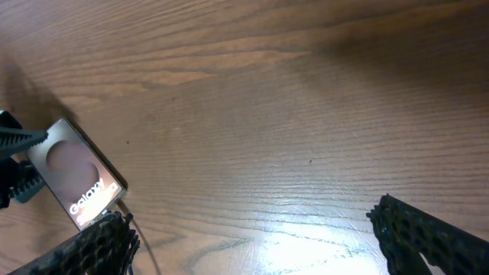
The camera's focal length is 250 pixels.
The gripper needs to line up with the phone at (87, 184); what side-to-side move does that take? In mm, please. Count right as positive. -214
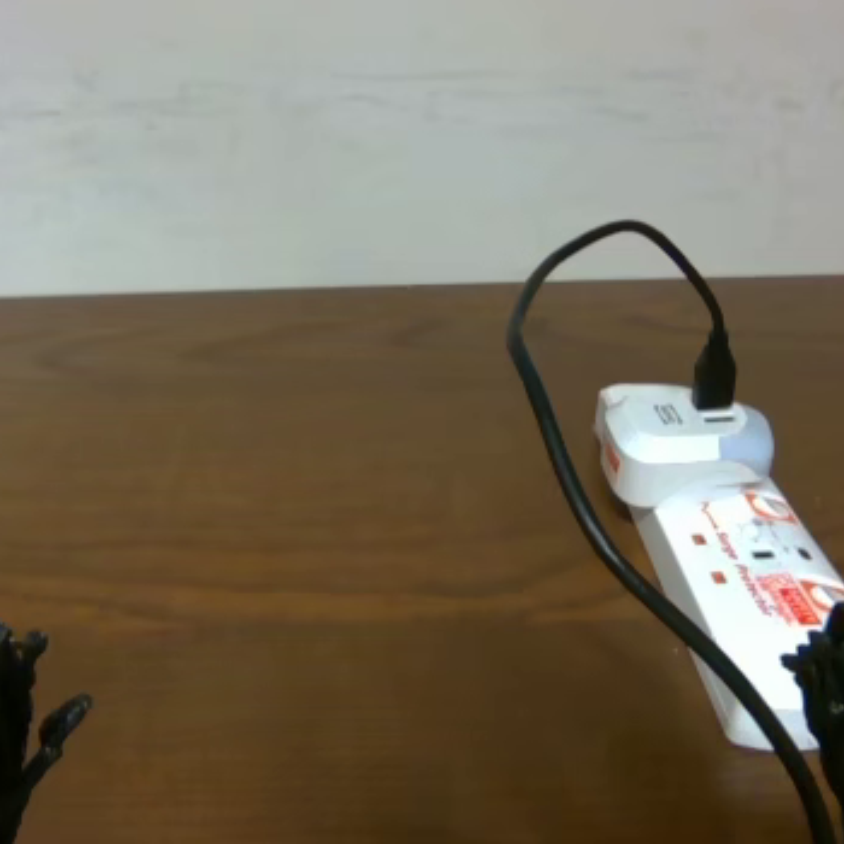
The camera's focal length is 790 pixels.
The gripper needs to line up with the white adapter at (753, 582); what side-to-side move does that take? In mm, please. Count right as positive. 133
